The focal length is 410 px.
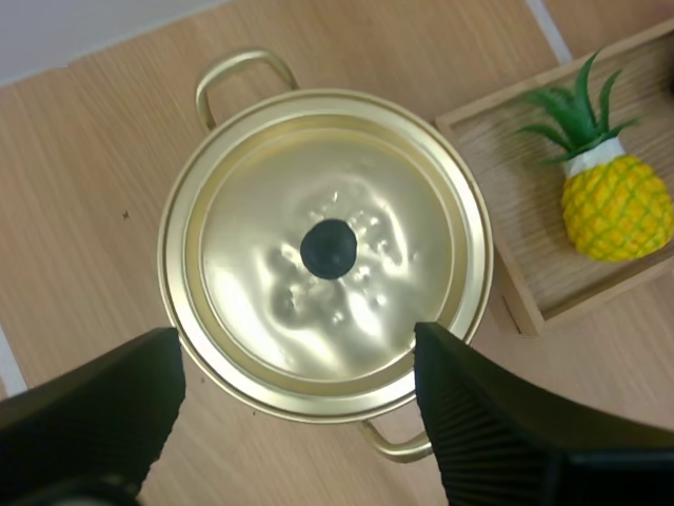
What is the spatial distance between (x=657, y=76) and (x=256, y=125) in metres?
0.310

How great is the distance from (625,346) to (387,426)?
0.183 m

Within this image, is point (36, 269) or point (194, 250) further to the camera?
point (36, 269)

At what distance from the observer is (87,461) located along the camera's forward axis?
78 mm

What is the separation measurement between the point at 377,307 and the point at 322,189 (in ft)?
0.221

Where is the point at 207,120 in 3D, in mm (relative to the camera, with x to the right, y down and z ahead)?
(-71, -68, 213)

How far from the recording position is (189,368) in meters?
0.269

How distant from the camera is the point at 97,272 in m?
0.271

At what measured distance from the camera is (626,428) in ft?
0.192

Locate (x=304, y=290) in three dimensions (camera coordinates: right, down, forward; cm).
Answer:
(-2.0, 1.9, 20.5)

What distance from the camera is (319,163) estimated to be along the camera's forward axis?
8.56 inches

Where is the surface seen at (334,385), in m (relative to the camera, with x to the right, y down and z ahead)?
(-0.005, 0.068, 0.209)

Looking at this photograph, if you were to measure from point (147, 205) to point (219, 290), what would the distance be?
4.39 inches

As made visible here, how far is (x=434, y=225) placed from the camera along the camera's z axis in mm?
220

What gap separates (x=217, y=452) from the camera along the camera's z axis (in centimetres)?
26.5

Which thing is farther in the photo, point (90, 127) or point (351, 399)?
point (90, 127)

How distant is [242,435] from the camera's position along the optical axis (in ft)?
0.880

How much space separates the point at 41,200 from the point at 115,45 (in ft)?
0.396

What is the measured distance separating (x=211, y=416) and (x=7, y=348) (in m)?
0.137

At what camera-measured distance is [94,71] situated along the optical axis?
0.286 m
